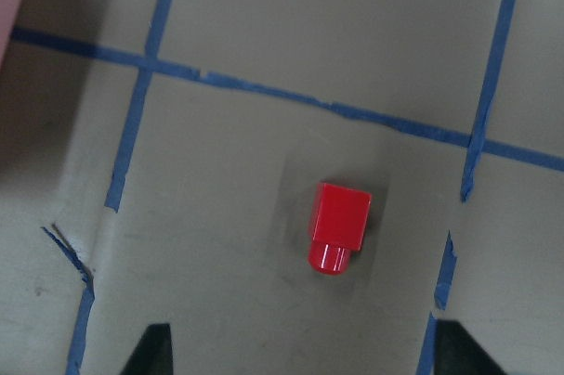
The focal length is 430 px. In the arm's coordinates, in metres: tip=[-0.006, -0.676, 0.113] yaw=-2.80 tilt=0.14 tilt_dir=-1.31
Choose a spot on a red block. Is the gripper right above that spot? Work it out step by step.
Red block: at (342, 208)
Spot straight below the gripper: (286, 273)
Offset right in the picture ~ 0.033 m
Offset up in the picture ~ 0.041 m
Picture right, in the arm's axes = (cos(yaw), sin(yaw)) = (cos(-2.80), sin(-2.80)) = (-0.942, -0.335)
Picture up, in the arm's axes = (-sin(yaw), cos(yaw)) = (0.335, -0.942)
Move = offset right * picture right + offset up * picture up = 0.033 * (-0.942, -0.335) + 0.041 * (0.335, -0.942) = (-0.017, -0.050) m
Target = tip + move = (-0.006, -0.676) + (-0.017, -0.050) = (-0.023, -0.726) m
Length of the move = sqrt((-0.017)**2 + (-0.050)**2) = 0.053 m
Lined up (within 0.02 m)? 0.053 >= 0.02, so no
